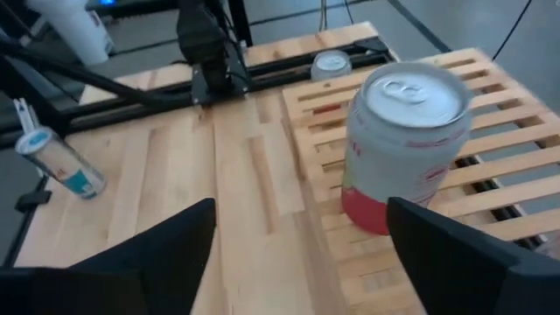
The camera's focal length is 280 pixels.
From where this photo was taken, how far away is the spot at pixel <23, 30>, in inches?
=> 110.2
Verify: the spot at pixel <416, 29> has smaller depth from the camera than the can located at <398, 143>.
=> no
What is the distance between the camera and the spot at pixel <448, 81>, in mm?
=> 159
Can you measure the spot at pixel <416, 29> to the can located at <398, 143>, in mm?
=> 2551
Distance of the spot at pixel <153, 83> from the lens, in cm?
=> 70.5
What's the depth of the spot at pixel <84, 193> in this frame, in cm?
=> 49.1
